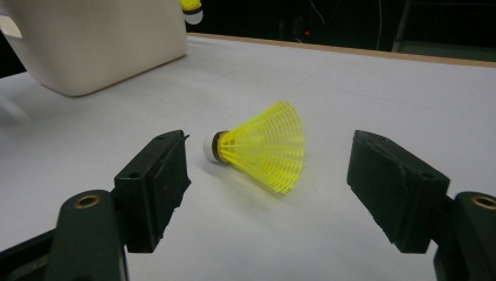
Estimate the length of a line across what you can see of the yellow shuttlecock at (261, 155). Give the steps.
Physical span ≈ 5.7 cm
Endpoints: (246, 122), (280, 193)
Span in the image = √((280 − 246)² + (193 − 122)²) = 79 px
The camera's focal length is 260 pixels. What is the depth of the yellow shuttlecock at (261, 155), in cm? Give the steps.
Distance from the camera = focal length × physical span ÷ span in the image = 260 × 5.7 ÷ 79 = 18.8 cm
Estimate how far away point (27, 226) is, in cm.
18.1
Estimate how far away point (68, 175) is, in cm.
22.5
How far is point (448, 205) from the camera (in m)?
0.071
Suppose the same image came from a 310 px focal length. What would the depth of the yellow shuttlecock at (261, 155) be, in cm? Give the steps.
Distance from the camera = focal length × physical span ÷ span in the image = 310 × 5.7 ÷ 79 = 22.4 cm
